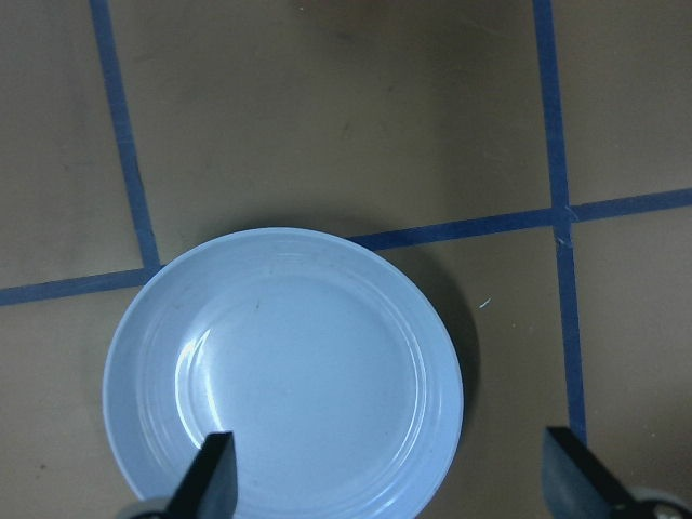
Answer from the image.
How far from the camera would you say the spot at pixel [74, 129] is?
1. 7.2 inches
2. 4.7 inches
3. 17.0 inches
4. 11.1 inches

4. 11.1 inches

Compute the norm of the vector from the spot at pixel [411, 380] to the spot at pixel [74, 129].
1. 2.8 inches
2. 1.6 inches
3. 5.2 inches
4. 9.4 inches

4. 9.4 inches

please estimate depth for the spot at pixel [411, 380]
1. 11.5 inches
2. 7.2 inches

1. 11.5 inches

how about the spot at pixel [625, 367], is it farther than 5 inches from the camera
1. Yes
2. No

1. Yes

